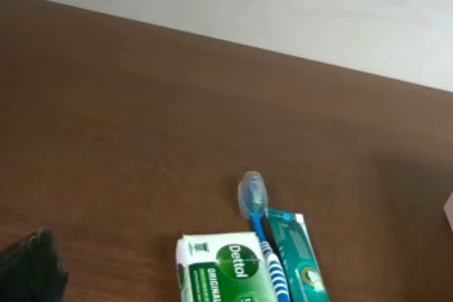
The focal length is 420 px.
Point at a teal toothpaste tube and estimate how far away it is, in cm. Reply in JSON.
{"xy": [310, 297], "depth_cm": 26.6}
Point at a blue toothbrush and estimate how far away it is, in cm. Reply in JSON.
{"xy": [251, 186], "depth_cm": 33.7}
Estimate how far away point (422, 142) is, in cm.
49.5
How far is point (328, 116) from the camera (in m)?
0.50
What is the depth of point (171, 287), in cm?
27.3
